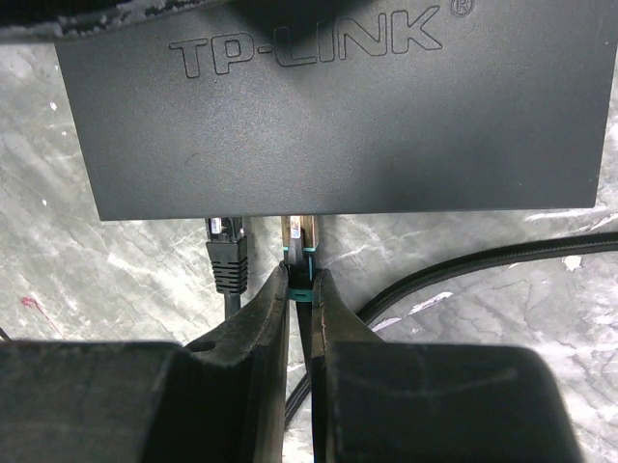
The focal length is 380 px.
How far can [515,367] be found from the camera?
1.31 inches

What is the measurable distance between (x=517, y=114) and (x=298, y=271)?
84 mm

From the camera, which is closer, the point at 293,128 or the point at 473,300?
the point at 293,128

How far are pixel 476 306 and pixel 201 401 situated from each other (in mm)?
127

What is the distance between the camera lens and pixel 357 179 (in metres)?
0.11

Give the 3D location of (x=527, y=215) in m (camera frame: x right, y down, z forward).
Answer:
(0.073, -0.005, 0.130)

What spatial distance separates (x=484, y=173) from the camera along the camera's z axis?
0.343 feet

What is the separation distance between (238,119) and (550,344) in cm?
13.9

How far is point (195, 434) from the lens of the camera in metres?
0.04

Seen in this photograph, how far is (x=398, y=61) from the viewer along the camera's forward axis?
100 mm

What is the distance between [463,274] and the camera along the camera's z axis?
137 mm

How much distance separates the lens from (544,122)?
0.10 metres

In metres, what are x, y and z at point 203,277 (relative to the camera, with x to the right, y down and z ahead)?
(-0.049, 0.021, 0.166)

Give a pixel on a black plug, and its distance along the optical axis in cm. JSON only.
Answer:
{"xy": [227, 253], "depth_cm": 14.3}

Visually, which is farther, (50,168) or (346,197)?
(50,168)

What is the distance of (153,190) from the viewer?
0.416 ft

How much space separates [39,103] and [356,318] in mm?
159

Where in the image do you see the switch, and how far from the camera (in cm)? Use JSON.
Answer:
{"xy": [328, 107], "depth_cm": 10.8}
